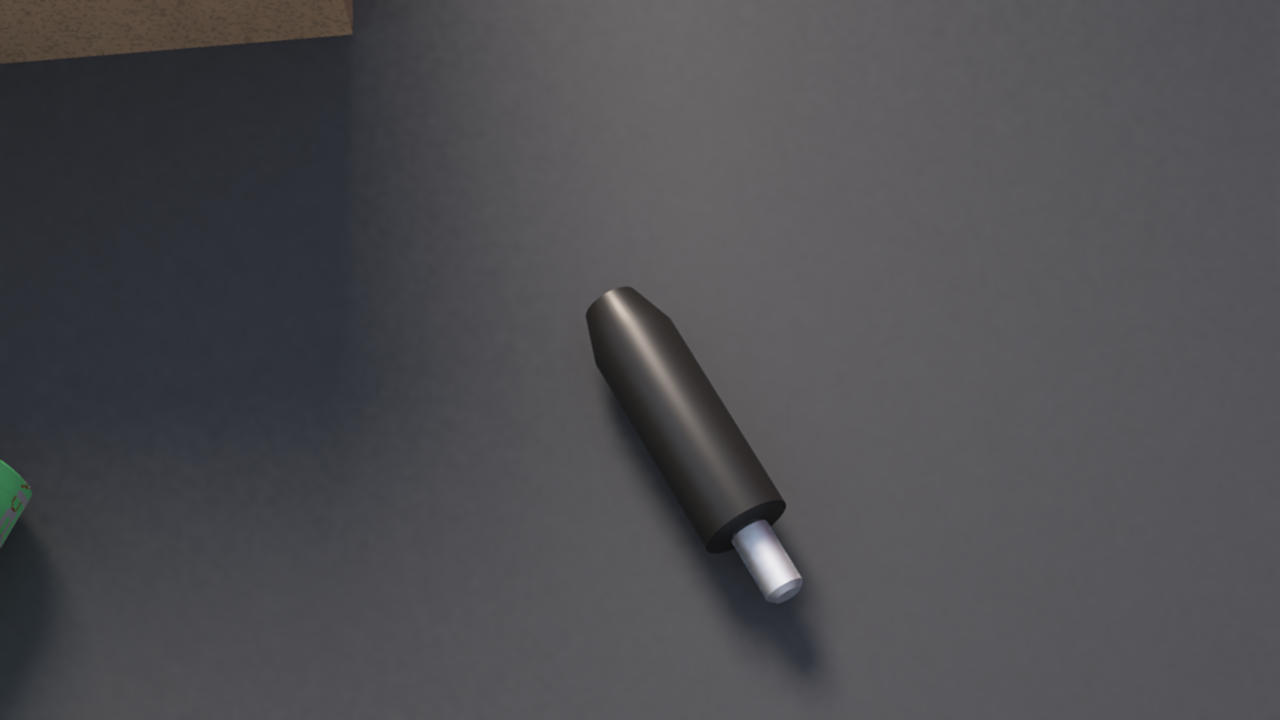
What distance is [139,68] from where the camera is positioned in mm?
302

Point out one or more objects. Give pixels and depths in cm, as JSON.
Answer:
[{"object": "plug", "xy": [691, 436], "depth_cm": 25.8}]

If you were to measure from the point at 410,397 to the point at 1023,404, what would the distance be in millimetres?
87

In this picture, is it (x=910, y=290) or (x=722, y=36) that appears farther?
(x=722, y=36)

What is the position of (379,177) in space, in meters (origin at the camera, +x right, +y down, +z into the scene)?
(-0.040, -0.028, 0.292)

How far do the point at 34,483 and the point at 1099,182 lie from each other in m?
0.161

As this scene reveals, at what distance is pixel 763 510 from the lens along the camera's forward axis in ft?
0.840

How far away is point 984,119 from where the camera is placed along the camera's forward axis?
0.292m

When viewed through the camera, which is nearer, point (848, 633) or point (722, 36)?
point (848, 633)

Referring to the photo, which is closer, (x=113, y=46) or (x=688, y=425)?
(x=688, y=425)

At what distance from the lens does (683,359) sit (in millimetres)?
264

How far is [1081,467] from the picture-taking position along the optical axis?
26.7 cm

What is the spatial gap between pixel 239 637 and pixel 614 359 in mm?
63

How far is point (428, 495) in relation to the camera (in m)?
0.269

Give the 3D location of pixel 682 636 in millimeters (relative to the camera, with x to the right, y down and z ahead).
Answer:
(6, 37, 258)

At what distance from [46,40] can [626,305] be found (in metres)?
0.105

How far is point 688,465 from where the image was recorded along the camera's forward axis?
0.257 meters

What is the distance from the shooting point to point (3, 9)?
29.2cm
